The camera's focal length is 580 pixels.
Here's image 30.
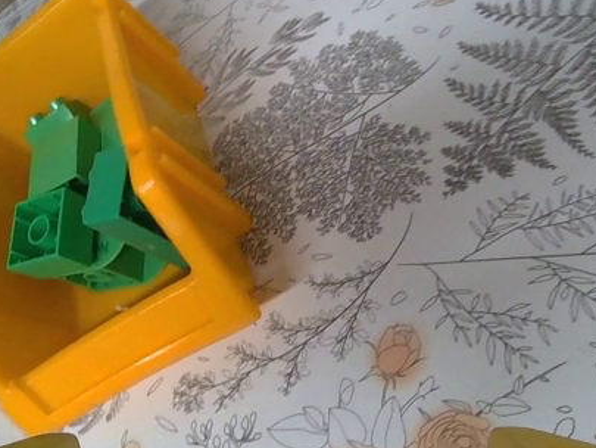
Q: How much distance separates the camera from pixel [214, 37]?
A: Around 33 cm.
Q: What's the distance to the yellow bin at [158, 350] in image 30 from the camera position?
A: Around 22 cm.
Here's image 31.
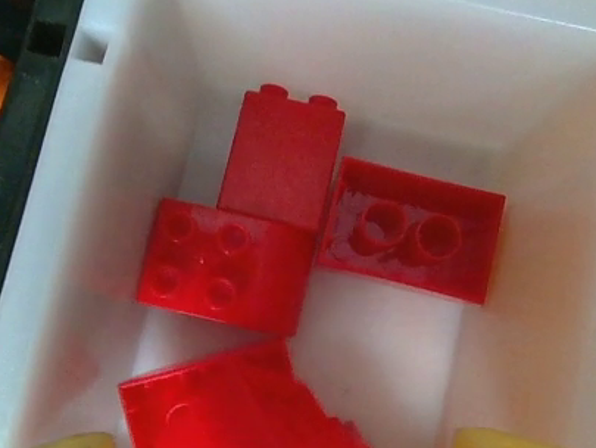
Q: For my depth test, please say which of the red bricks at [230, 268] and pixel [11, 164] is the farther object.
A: The red bricks at [230, 268].
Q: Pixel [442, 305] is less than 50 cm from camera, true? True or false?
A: True.
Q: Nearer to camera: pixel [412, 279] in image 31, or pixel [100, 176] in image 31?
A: Pixel [100, 176] in image 31.
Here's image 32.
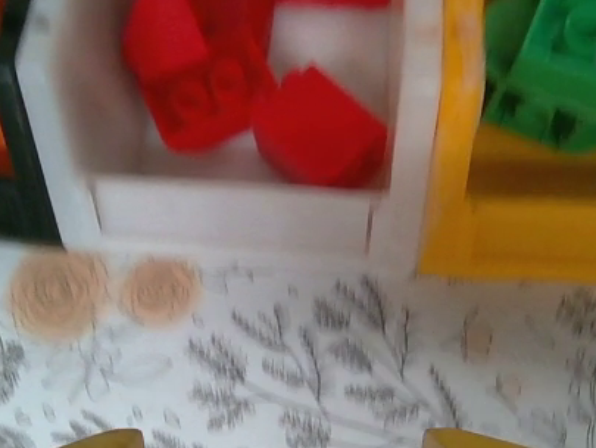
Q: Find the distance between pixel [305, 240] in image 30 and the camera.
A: Around 25 cm.
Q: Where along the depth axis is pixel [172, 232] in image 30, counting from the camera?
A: Around 20 cm.
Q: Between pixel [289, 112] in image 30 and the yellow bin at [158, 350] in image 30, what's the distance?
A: Around 13 cm.
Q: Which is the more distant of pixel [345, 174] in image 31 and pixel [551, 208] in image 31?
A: Pixel [345, 174] in image 31.
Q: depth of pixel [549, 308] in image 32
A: Around 21 cm.
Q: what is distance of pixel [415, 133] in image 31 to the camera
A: Around 18 cm.
